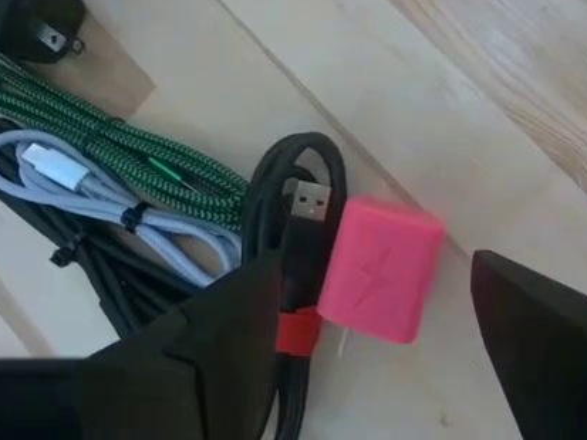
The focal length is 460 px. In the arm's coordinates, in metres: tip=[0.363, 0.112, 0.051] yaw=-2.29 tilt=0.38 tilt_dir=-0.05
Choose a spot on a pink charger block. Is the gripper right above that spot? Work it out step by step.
Pink charger block: at (391, 233)
Where the gripper would land: (394, 242)
Offset right in the picture ≈ -0.001 m
Offset up in the picture ≈ 0.002 m
Picture right, in the arm's axes = (cos(yaw), sin(yaw)) = (cos(-2.29), sin(-2.29)) = (-0.659, -0.752)
Picture up, in the arm's axes = (-sin(yaw), cos(yaw)) = (0.752, -0.659)
Move = offset right * picture right + offset up * picture up = -0.001 * (-0.659, -0.752) + 0.002 * (0.752, -0.659) = (0.002, -0.001) m
Goal = tip + move = (0.363, 0.112) + (0.002, -0.001) = (0.365, 0.111) m
Distance to move = sqrt(0.002^2 + (-0.001)^2) = 0.002 m
Lined up (within 0.02 m)? 0.002 < 0.02, so yes
